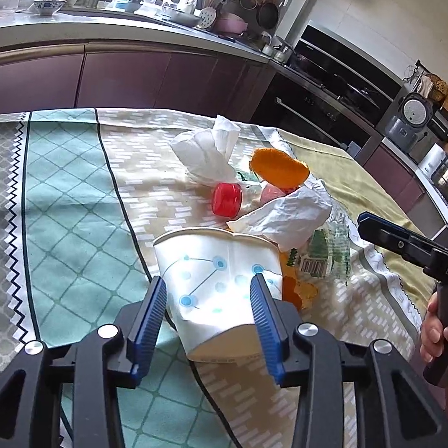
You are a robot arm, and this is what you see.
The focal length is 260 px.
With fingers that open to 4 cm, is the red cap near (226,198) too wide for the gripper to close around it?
no
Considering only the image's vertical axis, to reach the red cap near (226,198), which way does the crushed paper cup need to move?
up
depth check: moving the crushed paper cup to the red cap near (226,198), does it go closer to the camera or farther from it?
farther
